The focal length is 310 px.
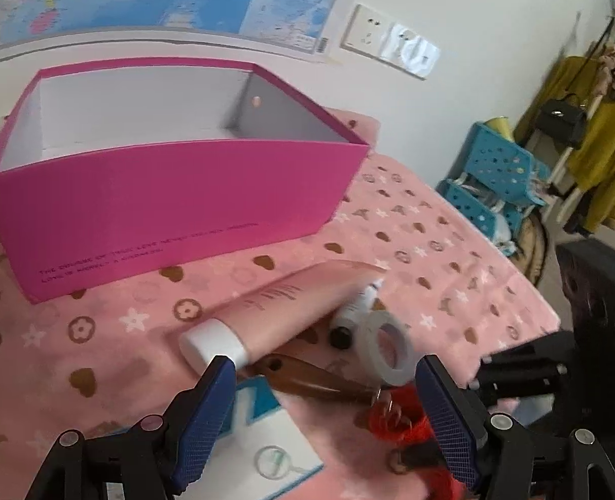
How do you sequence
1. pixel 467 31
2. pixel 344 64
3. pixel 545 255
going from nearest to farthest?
pixel 344 64, pixel 467 31, pixel 545 255

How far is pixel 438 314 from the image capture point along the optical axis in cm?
28.4

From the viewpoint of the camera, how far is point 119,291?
7.68 inches

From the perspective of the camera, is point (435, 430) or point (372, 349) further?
point (372, 349)

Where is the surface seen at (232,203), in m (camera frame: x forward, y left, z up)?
(0.221, 0.054, 0.034)

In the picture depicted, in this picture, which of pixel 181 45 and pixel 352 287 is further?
pixel 181 45

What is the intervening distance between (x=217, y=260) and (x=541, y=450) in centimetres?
24.4

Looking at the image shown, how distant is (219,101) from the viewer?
386 mm

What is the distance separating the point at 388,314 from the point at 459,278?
16.8 cm

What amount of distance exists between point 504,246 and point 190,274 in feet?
3.188

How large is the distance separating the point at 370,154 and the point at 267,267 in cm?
40.0

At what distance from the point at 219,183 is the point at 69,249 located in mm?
110

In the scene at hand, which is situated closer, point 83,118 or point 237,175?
point 237,175

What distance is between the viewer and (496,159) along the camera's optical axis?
2.536 feet

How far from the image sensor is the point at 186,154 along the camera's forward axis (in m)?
0.169

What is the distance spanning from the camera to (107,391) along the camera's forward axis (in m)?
0.141

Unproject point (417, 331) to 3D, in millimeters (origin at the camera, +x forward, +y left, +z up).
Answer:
(257, -97, -71)

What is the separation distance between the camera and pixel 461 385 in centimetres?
22.4

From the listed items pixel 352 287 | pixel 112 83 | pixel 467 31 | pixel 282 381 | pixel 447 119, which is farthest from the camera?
pixel 447 119

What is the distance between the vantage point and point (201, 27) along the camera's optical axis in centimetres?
31.8

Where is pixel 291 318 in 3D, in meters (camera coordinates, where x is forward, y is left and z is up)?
(0.191, 0.010, -0.042)

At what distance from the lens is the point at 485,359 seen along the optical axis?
0.175 meters

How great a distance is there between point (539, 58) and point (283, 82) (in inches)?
40.46
